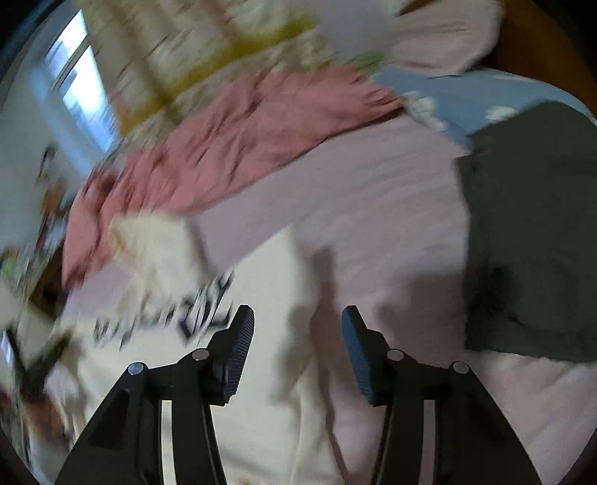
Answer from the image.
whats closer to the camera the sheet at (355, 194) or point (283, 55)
The nearer one is the sheet at (355, 194).
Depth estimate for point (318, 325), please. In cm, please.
It's 20.5 cm away.
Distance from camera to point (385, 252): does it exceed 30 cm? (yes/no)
No.
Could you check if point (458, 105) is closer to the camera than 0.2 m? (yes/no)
No.
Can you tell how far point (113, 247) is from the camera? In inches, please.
That's 15.8 in.
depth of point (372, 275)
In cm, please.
Somewhere near 21.7 cm.
